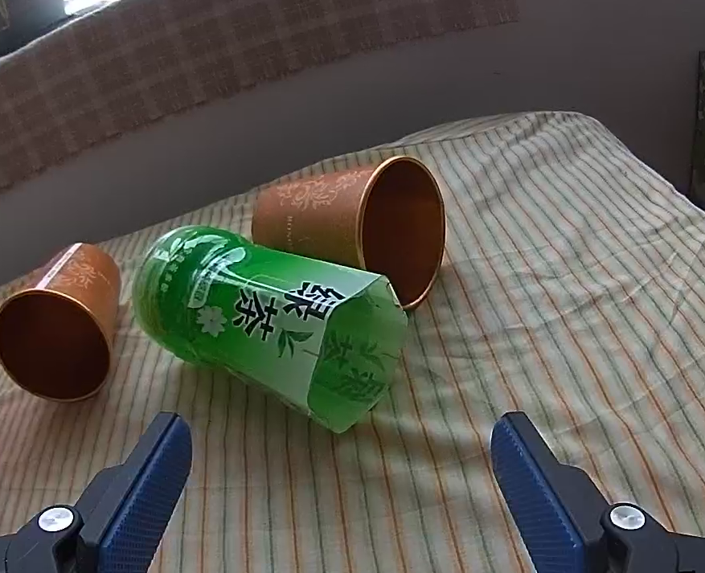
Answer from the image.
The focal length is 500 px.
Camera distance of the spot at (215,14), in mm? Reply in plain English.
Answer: The spot at (215,14) has a depth from the camera of 397 millimeters.
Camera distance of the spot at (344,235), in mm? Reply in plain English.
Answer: The spot at (344,235) has a depth from the camera of 210 millimeters.
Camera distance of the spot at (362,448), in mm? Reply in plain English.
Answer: The spot at (362,448) has a depth from the camera of 188 millimeters.
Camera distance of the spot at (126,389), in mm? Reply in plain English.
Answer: The spot at (126,389) has a depth from the camera of 245 millimeters.
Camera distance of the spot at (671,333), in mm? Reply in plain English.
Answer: The spot at (671,333) has a depth from the camera of 185 millimeters.
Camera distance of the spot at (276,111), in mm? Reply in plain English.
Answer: The spot at (276,111) has a depth from the camera of 460 millimeters.
